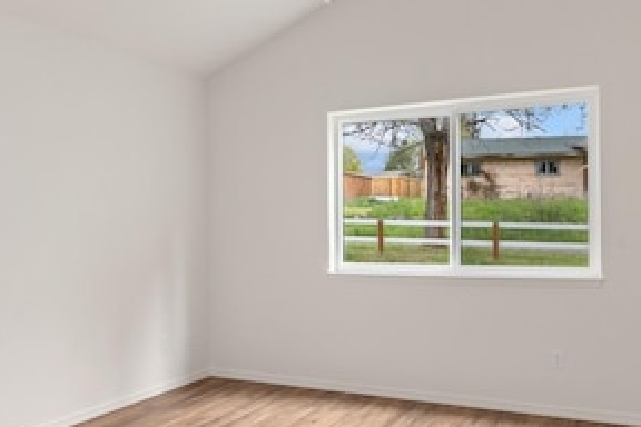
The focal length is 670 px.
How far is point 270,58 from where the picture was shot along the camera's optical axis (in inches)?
218

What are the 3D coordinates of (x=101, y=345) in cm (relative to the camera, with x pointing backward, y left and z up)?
(-448, 153, -92)

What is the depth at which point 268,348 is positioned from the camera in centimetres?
552

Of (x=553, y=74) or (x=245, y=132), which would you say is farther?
(x=245, y=132)

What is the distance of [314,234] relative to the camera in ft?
17.7

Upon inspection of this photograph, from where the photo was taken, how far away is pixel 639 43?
4.50 metres

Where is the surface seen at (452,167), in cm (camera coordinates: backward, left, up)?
(-511, -95, 33)

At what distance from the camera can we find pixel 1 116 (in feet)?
12.3

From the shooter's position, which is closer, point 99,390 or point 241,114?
point 99,390

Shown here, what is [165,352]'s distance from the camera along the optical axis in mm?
5147

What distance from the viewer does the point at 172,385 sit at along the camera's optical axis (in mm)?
5200

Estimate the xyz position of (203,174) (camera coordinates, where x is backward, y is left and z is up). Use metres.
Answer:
(-5.69, 1.02, 0.33)

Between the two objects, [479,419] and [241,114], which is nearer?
[479,419]

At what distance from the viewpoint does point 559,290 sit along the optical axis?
465 cm

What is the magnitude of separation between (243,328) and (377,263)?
49.5 inches

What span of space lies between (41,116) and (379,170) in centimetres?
259

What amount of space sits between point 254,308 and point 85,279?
5.31 ft

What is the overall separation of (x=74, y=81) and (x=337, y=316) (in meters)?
2.61

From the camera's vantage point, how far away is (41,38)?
4036mm

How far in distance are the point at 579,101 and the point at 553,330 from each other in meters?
1.56

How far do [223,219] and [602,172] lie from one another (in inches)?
113
